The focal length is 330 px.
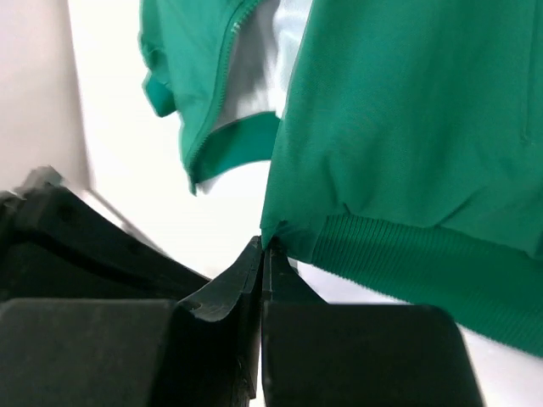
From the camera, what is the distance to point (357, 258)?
0.493 ft

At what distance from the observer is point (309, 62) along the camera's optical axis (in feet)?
0.429

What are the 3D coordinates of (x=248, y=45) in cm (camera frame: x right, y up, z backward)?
(-2.6, 13.2, -28.0)

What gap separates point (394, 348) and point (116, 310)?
0.027 meters

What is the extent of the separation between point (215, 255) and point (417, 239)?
0.959 ft

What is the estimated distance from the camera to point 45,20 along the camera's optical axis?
0.561m

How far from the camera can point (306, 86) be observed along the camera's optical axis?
131 mm

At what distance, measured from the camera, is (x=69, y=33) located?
58.9 centimetres

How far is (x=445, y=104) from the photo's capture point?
0.485 ft

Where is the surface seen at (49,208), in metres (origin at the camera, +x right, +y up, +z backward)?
(-0.089, -0.003, -0.127)

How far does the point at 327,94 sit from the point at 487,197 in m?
0.087

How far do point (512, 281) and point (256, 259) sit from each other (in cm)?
12.5

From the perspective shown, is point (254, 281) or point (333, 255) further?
point (333, 255)

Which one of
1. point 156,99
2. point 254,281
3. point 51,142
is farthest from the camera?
point 51,142

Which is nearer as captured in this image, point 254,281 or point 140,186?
point 254,281

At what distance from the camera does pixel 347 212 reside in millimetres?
146

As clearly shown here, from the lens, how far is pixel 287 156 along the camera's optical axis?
0.428 feet

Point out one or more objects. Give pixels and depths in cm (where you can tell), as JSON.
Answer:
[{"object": "ribbed hem", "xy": [407, 254], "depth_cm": 15.0}, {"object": "teeth", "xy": [226, 59]}]
